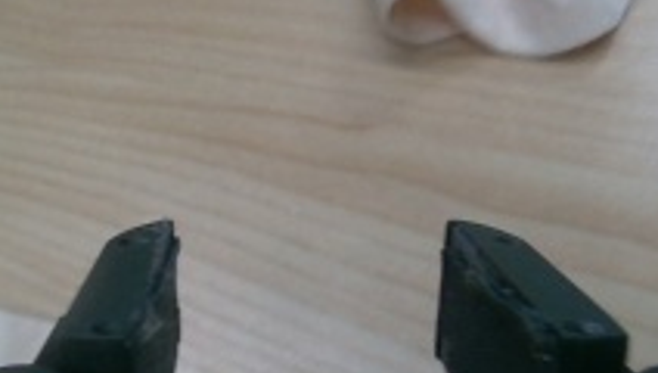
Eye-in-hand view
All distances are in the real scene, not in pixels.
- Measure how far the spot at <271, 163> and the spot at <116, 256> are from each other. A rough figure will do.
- I get 10 centimetres.
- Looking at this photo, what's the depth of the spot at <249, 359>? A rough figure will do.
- Its depth is about 15 centimetres.
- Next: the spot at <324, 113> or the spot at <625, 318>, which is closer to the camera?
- The spot at <625, 318>, by the look of it.
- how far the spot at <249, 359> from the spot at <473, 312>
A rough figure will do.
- approx 7 centimetres
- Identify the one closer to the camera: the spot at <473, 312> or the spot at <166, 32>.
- Going with the spot at <473, 312>.
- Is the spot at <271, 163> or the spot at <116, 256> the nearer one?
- Closer: the spot at <116, 256>
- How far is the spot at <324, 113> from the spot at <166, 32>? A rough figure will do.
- I'd say 8 centimetres.
